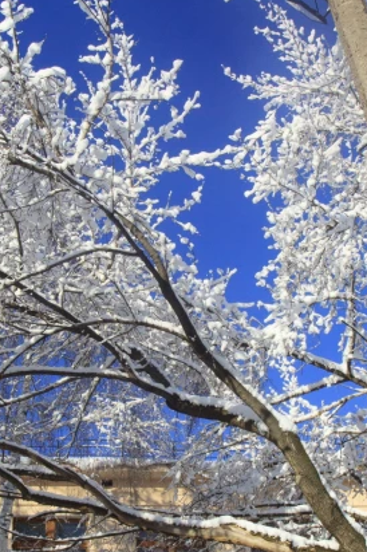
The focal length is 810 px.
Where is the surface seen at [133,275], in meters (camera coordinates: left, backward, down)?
(0.47, -7.60, 0.00)

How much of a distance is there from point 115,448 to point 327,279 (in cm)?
345

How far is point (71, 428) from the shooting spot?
7.47m

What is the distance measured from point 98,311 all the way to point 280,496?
3.39 m

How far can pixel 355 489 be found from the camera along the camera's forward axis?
8.86 metres

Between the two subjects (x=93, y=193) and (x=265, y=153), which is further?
(x=265, y=153)

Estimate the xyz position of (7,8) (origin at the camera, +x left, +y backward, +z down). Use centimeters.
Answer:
(122, -570, -184)

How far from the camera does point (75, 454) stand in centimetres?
801

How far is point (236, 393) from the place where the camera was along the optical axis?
5.29m

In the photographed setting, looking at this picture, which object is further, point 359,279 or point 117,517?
point 359,279

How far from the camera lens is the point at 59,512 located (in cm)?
932

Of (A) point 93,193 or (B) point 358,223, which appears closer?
(A) point 93,193

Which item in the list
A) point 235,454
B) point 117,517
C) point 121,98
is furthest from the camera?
point 235,454

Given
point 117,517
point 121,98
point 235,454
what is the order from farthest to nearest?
point 235,454 → point 121,98 → point 117,517

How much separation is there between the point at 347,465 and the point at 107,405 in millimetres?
2634

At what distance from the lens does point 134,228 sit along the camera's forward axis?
18.3ft

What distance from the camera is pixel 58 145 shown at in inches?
229

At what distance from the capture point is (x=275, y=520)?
7007 millimetres

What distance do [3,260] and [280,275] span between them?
8.96ft

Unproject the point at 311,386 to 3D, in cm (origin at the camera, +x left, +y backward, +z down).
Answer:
(-112, -706, 98)

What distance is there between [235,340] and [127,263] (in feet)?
4.29

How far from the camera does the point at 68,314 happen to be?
594cm

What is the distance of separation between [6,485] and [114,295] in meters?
2.03
